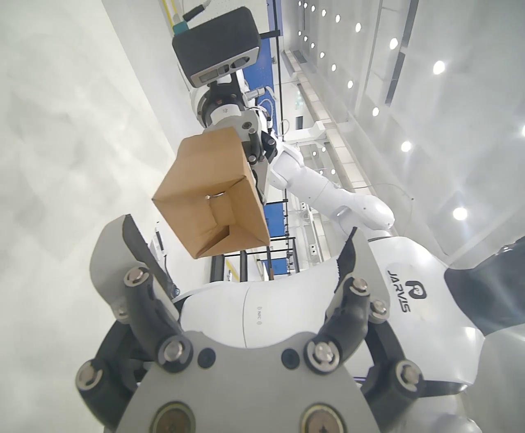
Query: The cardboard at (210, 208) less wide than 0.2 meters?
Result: Yes.
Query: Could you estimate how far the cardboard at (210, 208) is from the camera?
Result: 18.7 centimeters.
